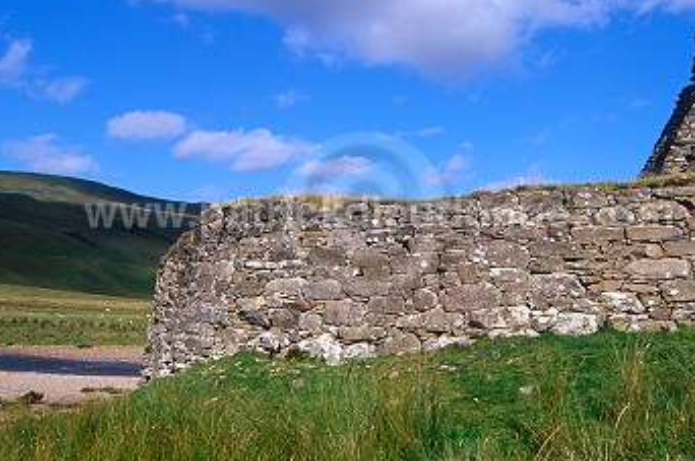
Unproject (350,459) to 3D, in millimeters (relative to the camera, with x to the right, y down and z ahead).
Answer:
(29, 1716, 5242)

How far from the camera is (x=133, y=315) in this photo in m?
79.5

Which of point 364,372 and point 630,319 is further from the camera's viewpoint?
point 630,319

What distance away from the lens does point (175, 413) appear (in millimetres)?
6819

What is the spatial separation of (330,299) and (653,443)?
8665 millimetres

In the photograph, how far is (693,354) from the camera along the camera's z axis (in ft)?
24.2

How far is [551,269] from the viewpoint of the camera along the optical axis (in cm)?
1194

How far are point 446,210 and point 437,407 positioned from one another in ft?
21.6

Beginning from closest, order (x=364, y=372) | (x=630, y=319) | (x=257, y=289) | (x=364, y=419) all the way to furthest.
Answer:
(x=364, y=419) → (x=364, y=372) → (x=630, y=319) → (x=257, y=289)

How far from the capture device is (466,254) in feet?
40.7

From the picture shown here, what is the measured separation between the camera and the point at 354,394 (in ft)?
20.7

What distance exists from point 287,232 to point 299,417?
7.33 metres

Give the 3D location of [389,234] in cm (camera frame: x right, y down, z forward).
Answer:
(79, 8, 1291)

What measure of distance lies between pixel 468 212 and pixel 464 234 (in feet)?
1.36

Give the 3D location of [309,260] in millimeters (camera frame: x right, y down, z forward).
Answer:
(-705, 585, 13406)

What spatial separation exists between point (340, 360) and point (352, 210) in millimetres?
2808

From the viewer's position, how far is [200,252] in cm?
1458

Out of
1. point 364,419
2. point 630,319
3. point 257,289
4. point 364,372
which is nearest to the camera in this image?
point 364,419

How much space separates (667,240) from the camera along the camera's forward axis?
452 inches

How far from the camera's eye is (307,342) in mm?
13178

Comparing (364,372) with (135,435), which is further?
(364,372)

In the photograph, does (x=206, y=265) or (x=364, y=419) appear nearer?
(x=364, y=419)

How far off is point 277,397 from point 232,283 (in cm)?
502
